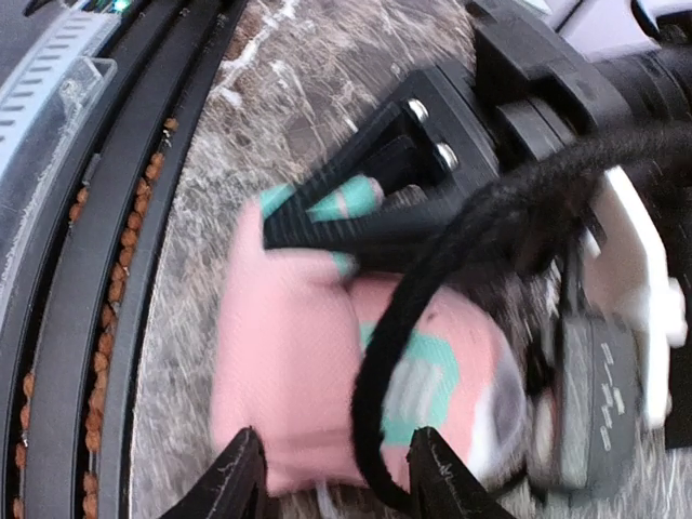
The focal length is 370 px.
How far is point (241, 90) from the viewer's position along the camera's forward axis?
0.599ft

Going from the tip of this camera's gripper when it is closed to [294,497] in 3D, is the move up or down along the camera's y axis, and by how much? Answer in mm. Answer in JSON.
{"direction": "down", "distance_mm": 32}

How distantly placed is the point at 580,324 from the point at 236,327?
9.5 centimetres

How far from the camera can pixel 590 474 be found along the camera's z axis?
0.06 meters

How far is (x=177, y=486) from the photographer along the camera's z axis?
0.336ft

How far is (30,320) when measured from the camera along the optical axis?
0.11m

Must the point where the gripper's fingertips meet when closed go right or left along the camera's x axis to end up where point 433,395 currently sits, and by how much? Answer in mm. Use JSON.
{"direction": "right", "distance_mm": 33}

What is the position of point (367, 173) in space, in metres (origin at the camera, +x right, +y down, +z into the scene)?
(0.011, -0.030, 0.127)

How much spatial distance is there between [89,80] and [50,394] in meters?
0.15

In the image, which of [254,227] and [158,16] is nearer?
[254,227]

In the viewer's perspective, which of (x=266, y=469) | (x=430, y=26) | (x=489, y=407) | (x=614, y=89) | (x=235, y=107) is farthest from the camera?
(x=430, y=26)

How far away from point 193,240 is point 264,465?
90mm

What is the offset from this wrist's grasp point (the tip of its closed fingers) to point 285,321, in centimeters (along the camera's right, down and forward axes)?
(-1.5, -3.4, 1.1)

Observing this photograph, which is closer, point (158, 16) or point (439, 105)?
point (439, 105)

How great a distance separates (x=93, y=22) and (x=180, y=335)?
8.40 inches

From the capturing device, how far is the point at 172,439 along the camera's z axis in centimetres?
10.9

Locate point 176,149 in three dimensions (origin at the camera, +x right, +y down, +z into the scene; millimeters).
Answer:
(-74, -51, 156)

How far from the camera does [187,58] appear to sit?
0.595 ft

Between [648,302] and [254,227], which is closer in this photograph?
[648,302]

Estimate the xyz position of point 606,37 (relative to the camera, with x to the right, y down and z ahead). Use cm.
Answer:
(49.2, -40.6, 46.4)

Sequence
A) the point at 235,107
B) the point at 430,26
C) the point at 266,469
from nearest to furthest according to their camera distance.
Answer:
1. the point at 266,469
2. the point at 235,107
3. the point at 430,26

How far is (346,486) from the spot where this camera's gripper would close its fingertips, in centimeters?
4.0

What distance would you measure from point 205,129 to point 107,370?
0.12 meters

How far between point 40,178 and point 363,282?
0.15 metres

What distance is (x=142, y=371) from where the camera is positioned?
11.5 centimetres

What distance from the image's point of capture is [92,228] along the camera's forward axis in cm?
12.9

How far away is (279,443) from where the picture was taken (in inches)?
3.71
